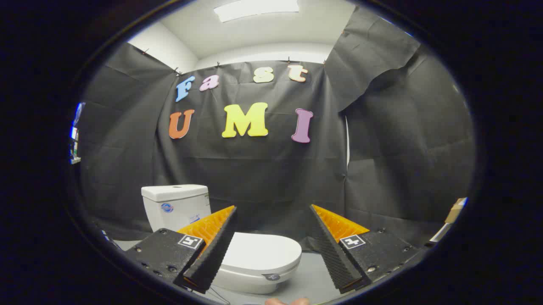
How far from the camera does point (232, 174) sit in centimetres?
100.9

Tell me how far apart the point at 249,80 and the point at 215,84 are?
341 mm

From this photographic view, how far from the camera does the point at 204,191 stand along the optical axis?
61.4 cm

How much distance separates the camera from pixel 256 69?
3.545ft

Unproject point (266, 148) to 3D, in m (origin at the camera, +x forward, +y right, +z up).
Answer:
(1.012, -0.065, 0.053)

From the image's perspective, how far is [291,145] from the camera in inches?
39.84

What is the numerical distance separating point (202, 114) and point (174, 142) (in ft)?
1.322

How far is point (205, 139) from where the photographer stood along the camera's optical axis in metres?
1.023

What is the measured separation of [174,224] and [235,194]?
65.9cm

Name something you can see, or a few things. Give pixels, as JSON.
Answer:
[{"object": "cardboard box", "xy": [455, 211]}]

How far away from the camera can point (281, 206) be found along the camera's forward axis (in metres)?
0.980

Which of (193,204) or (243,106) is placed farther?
(243,106)

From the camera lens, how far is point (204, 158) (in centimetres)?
101.6

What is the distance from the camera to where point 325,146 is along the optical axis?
96.4cm

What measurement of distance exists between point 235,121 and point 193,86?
2.463ft

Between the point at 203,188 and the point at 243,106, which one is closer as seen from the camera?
the point at 203,188

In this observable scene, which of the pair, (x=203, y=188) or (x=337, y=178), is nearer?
(x=203, y=188)

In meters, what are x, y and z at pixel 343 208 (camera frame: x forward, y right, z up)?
(0.809, 0.485, -0.440)
